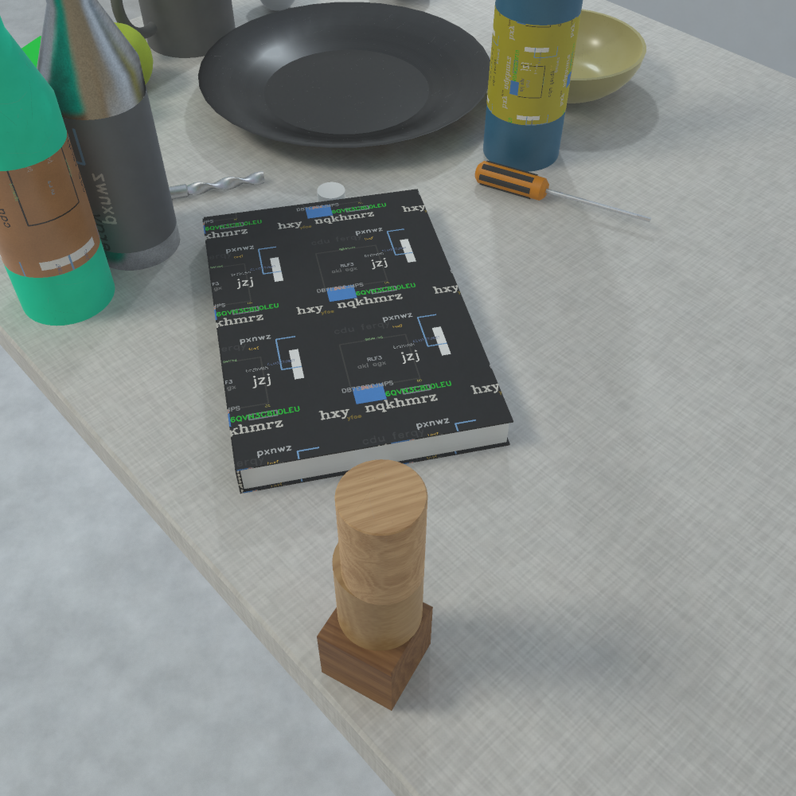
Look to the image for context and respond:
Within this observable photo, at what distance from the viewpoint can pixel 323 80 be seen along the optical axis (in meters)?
0.76

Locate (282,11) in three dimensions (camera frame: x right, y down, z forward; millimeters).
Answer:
(-105, -354, 805)

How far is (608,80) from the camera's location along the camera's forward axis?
700 millimetres

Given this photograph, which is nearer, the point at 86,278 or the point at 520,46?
the point at 86,278

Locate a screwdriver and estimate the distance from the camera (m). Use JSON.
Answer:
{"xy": [530, 185], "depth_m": 0.642}

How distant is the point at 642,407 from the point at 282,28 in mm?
508

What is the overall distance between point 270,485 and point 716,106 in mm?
522

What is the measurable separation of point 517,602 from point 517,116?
375 millimetres

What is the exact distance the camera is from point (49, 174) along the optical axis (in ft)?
1.61

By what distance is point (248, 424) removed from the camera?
18.90 inches

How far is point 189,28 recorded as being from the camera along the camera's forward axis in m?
0.78

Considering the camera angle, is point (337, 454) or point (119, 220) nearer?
point (337, 454)

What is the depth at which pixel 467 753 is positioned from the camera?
0.38 meters

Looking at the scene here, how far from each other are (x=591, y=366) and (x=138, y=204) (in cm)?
30.5

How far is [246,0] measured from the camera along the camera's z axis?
2.873ft

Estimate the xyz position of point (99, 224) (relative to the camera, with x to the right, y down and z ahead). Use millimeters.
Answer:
(-195, -113, 572)

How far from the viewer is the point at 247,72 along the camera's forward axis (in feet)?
2.49

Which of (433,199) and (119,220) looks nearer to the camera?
(119,220)

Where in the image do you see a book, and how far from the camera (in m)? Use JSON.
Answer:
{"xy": [345, 341], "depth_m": 0.524}
